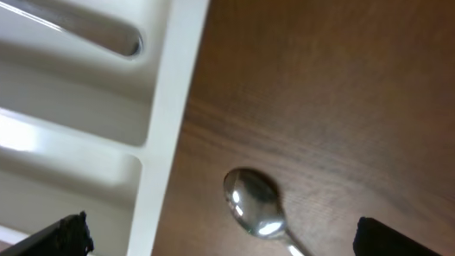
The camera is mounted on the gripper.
Q: In this frame rotated by 180 degrees, is the spoon located at column 249, row 188 to the right or left of the metal utensil located at column 104, row 31?
A: Left.
Q: If the spoon located at column 249, row 188 tows the metal utensil located at column 104, row 31 behind it, which way is the pair heading in the image, right or left?
A: Right.
